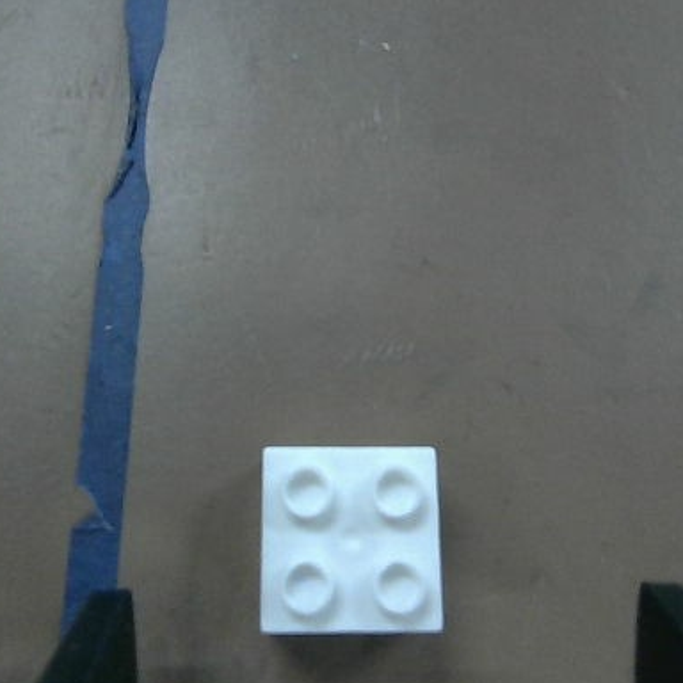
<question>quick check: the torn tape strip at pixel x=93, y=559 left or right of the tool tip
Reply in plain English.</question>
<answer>To grasp the torn tape strip at pixel x=93, y=559, the jaws have to slide left.</answer>
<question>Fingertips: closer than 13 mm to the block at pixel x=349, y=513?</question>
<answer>no</answer>
